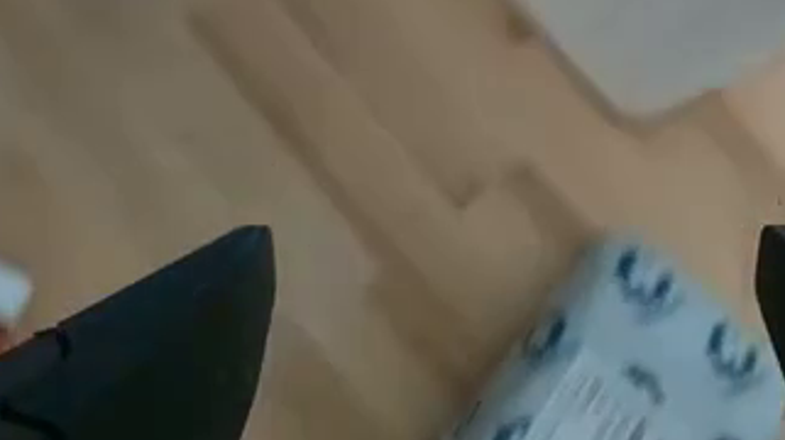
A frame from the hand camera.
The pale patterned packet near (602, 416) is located 0.226 m from the end effector's fingertips.
